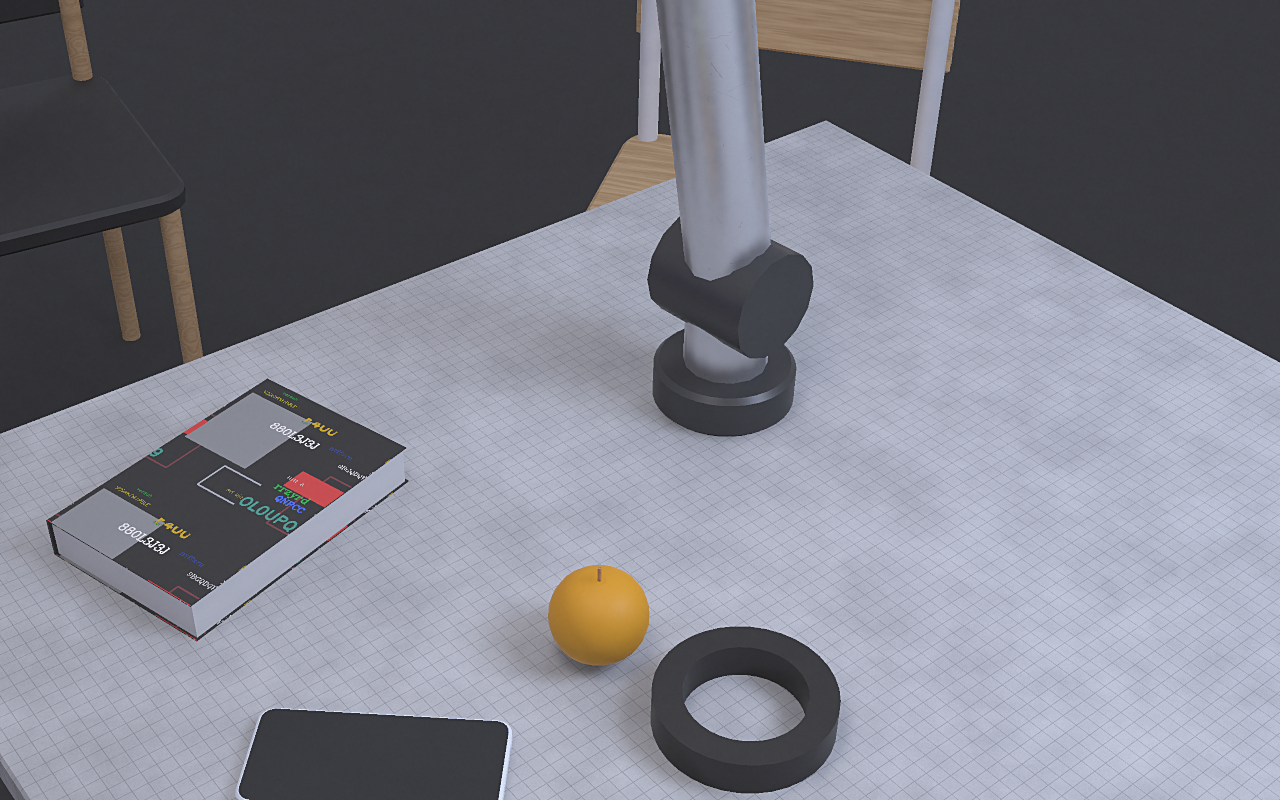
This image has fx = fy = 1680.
Input: From the camera, how far is the book at <228, 506>?
Output: ~1.111 meters
Input: is the spot at pixel <535, 238> behind the spot at pixel <428, 727> depth-wise
Yes or no?
Output: yes
Input: what is distance of the spot at pixel <512, 322> to the camera
Output: ~1.349 meters
Input: Does the spot at pixel <170, 403> sit beyond the 3 meters mark from the camera? Yes or no?
Output: no
